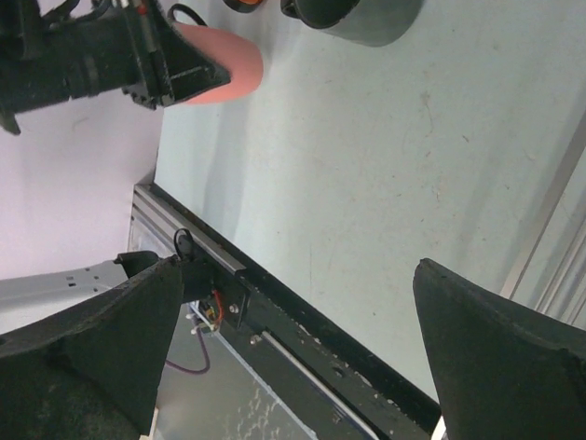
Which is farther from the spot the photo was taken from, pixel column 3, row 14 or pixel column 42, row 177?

My answer is pixel column 42, row 177.

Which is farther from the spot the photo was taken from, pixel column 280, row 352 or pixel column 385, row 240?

My answer is pixel column 280, row 352.

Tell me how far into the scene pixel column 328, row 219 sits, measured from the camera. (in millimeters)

Roughly 469 mm from the viewpoint.

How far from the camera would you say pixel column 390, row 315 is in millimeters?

Approximately 416 mm.

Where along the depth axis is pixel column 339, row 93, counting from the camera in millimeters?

Looks like 442 mm.

